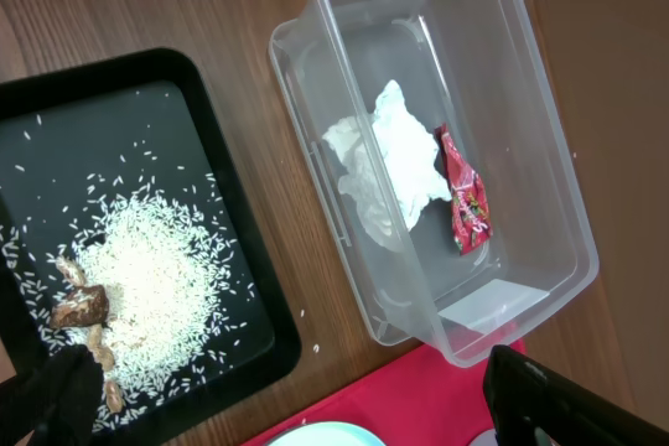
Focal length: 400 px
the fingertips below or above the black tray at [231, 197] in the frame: Below.
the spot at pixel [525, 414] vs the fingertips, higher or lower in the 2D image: Lower.
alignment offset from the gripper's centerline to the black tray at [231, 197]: 5 centimeters left, 6 centimeters down.
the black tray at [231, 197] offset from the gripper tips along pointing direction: 25 centimeters.
